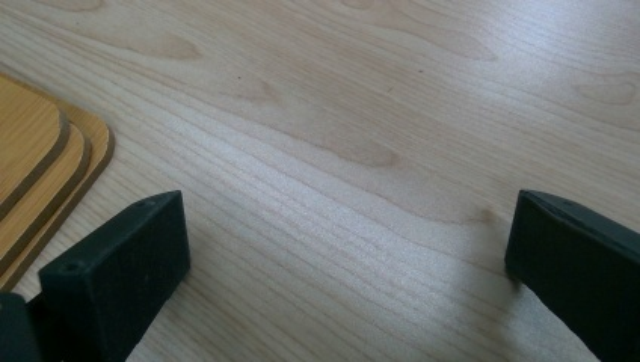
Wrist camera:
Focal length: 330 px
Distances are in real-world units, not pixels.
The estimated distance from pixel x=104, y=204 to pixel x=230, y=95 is 2.1 in.
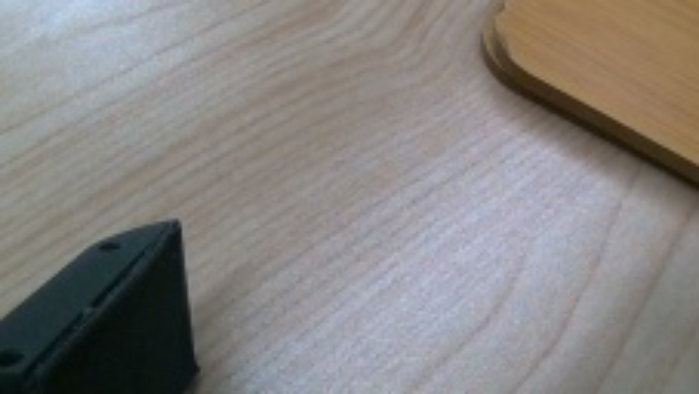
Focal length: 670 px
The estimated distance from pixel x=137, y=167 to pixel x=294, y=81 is 1.3 in.
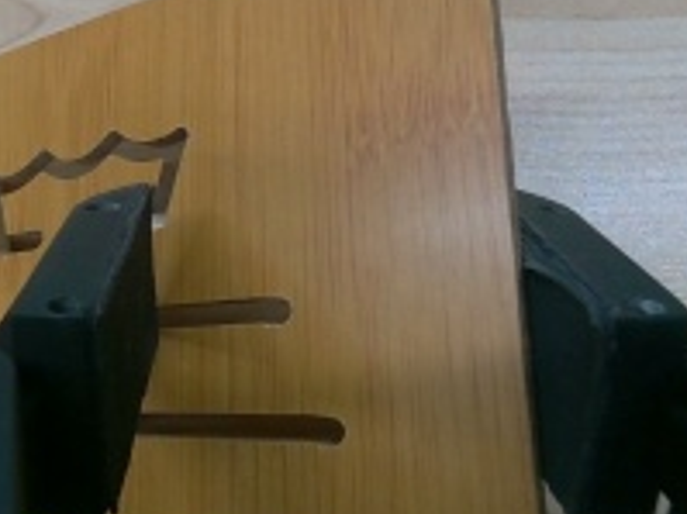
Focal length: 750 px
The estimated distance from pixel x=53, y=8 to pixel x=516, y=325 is 5.1 in.
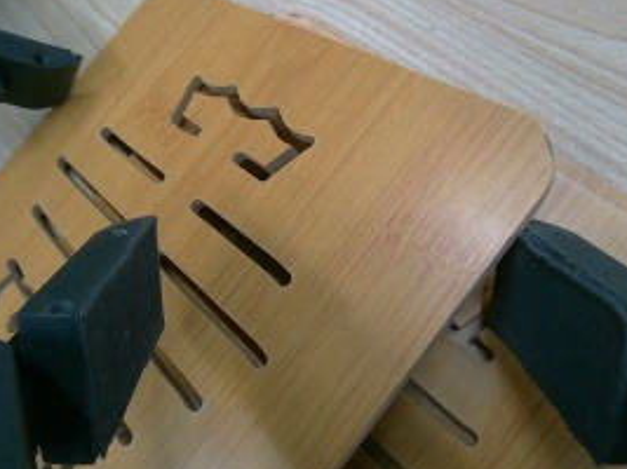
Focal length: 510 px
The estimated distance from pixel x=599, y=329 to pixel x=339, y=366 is 1.6 in.
